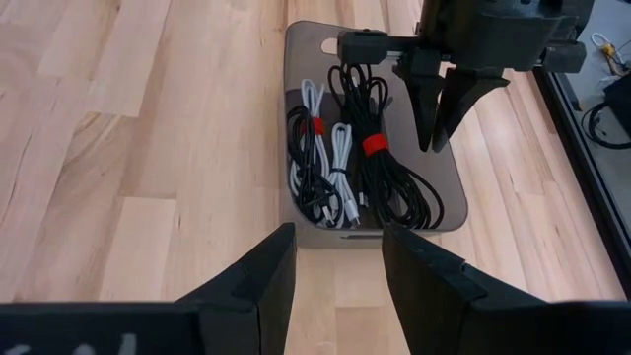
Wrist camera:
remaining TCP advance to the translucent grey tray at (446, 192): 14.6 centimetres.
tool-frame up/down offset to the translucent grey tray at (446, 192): 4.5 centimetres down.
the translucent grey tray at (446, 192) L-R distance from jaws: 9.7 centimetres to the right.
